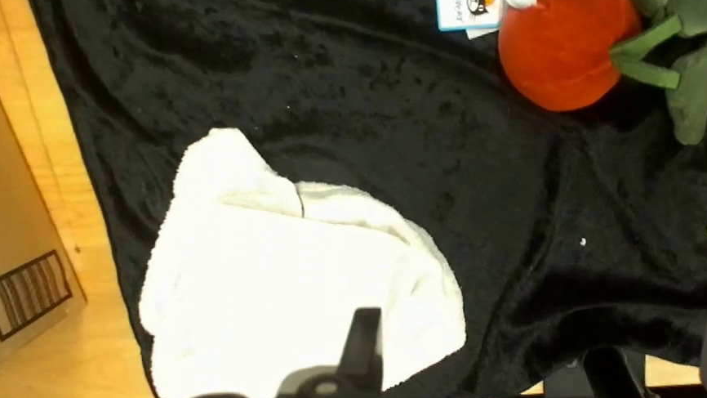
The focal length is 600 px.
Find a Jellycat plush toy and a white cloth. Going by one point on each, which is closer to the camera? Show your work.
Jellycat plush toy: pixel (572, 42), depth ≈ 32.3 cm
White cloth: pixel (282, 252), depth ≈ 37.4 cm
Depths: 32.3 < 37.4
Closer: Jellycat plush toy
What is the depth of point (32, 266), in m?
0.41
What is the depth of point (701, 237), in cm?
42.3
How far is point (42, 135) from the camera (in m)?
0.42
